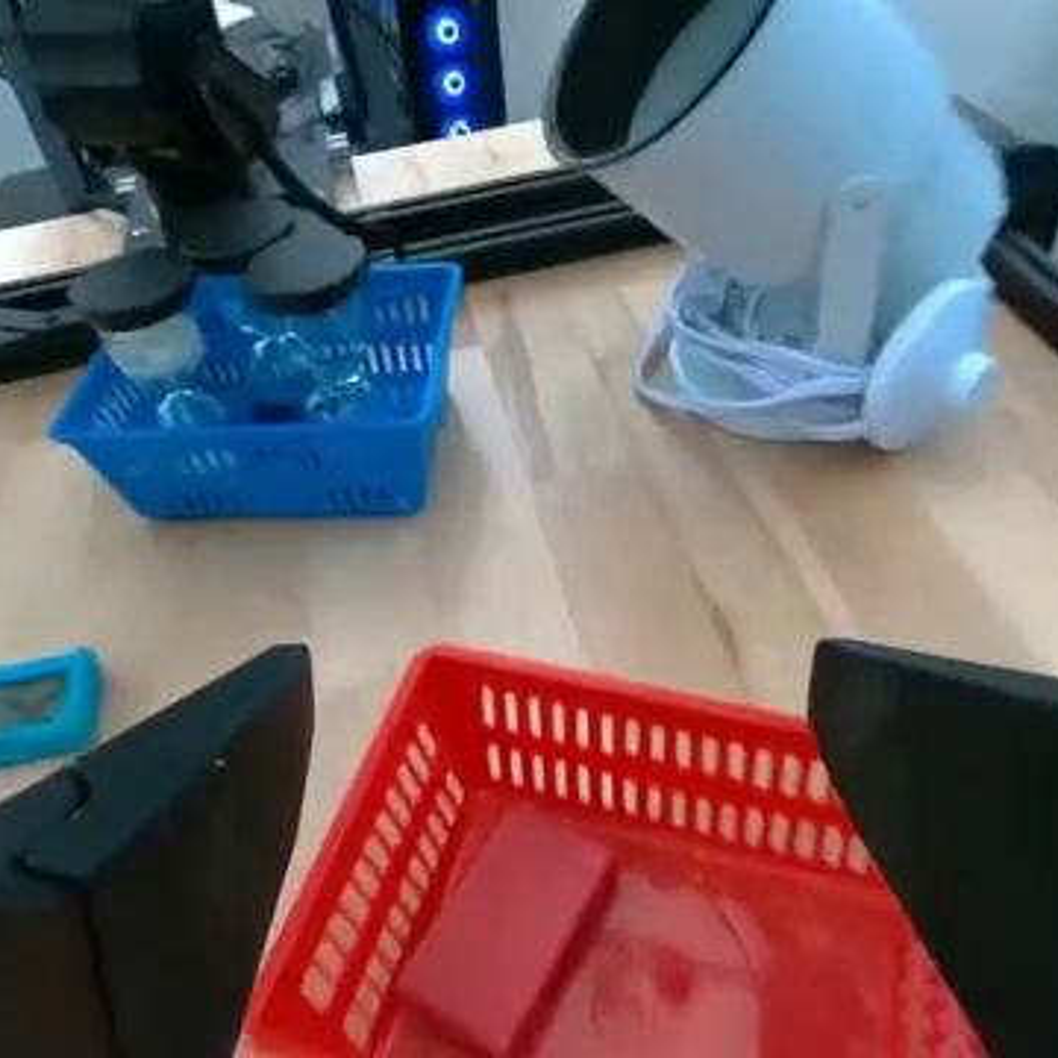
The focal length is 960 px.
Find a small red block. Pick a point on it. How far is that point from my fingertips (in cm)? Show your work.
Where the fingertips would meet: pixel (576, 687), depth ≈ 10.9 cm
Small red block: pixel (530, 891), depth ≈ 26.0 cm
Forward = object depth - fingertip depth = 26.0 - 10.9 = 15.1 cm
Right of the fingertips ≈ 0.2 cm
Down from the fingertips ≈ 8.2 cm
Total distance = sqrt(forward^2 + right^2 + down^2) = sqrt(15.1^2 + 0.2^2 + 8.2^2) = 17.2 cm
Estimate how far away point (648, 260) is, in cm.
51.1
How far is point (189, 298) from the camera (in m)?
0.358
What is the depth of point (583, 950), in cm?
26.0
